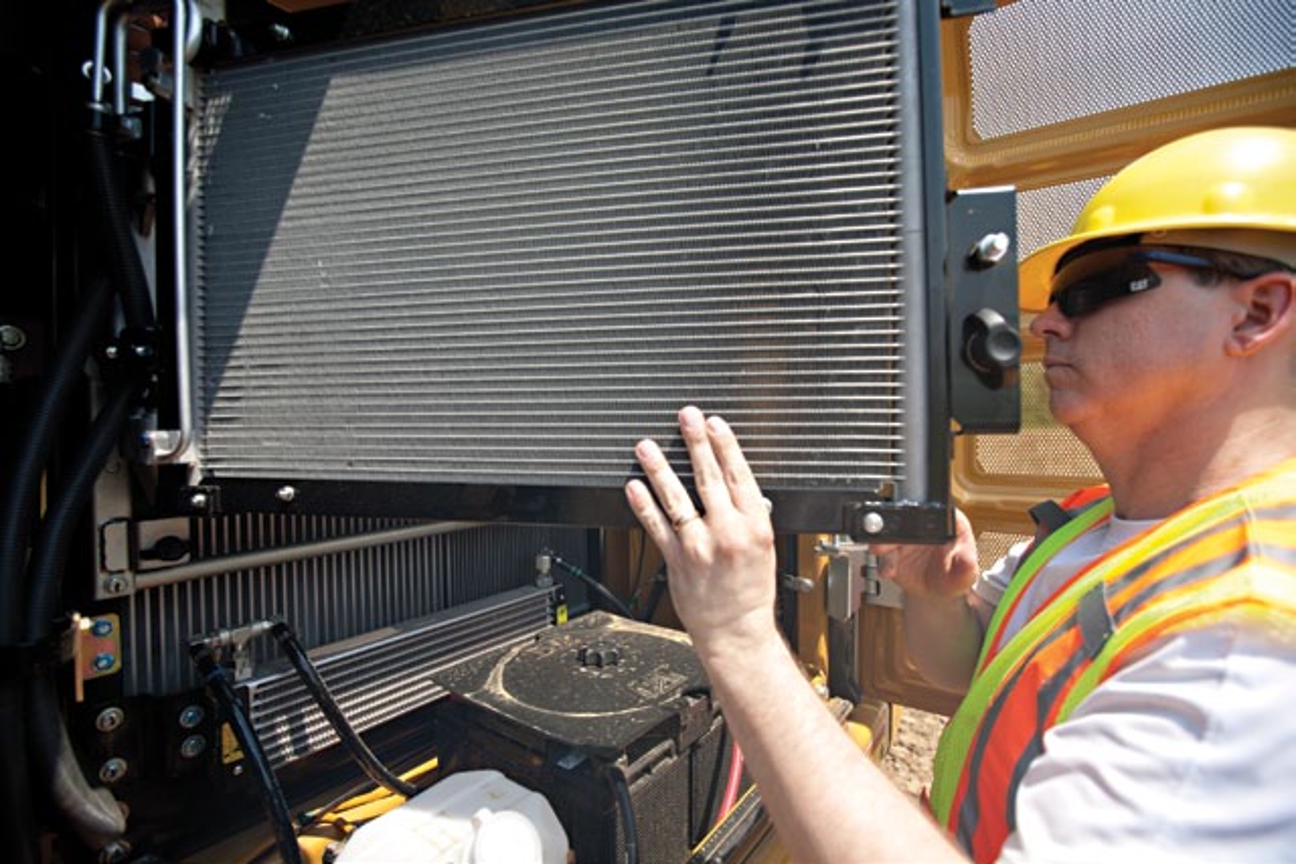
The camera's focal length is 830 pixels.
[request] For the dark safety glasses and the spot at (987, 306), whose distance to the camera is larger?
[reply] dark safety glasses
[request] Guess how far the spot at (347, 468) is from the lens. Give it in cm. Roughly is fine. Just the number.
[reply] 57
[request] Work out how far the spot at (517, 241) is from the camera's viewpoint. Give it in cm. Roughly is fine. Just the number.
[reply] 54
[request] How far away from the viewer does the spot at (428, 498) sit (cm)? Roughly is fine. Just the number.
[reply] 55
[request] How far from the dark safety glasses @ (1114, 276) is the spot at (428, 498) (cm)? Roughly is fine. Just the number.
[reply] 48
[request] Length of the straight line joining the spot at (347, 468) and the spot at (987, 306) (cm)? Roughly is fine. Just the number.
[reply] 42
